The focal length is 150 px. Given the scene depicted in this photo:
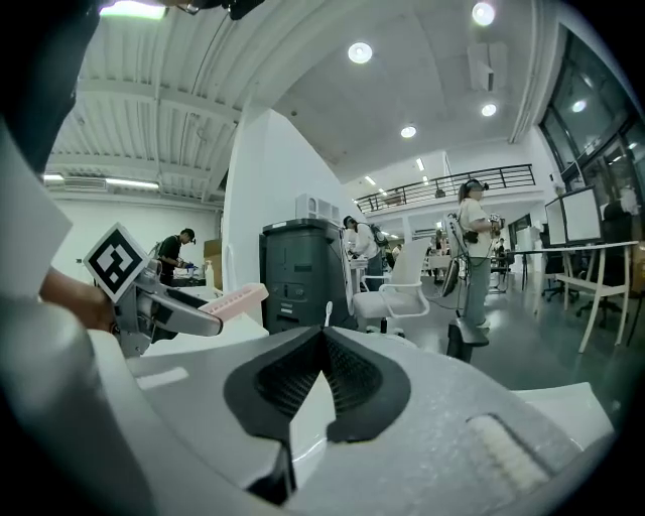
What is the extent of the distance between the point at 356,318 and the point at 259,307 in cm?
86.2

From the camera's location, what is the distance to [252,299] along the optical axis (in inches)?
8.24

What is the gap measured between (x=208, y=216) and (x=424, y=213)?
21.715 ft

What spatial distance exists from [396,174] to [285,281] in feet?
22.12

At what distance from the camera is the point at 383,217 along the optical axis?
17.832ft

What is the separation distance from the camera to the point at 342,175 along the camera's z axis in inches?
249.65

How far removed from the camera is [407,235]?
4.96m

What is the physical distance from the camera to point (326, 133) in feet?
14.71

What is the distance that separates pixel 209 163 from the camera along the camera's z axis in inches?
84.40

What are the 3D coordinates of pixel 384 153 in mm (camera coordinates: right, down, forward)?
(2338, -3885, 4979)

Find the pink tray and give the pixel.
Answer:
[224,299]

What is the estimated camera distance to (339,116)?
3.79 meters

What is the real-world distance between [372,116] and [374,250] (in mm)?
4575

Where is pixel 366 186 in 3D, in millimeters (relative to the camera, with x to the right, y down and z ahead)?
(1969, -3127, 6499)

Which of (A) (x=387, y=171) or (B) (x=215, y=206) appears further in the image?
(A) (x=387, y=171)

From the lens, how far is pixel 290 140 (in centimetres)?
247.0

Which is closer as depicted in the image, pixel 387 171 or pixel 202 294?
pixel 202 294

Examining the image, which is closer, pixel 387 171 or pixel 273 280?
pixel 273 280
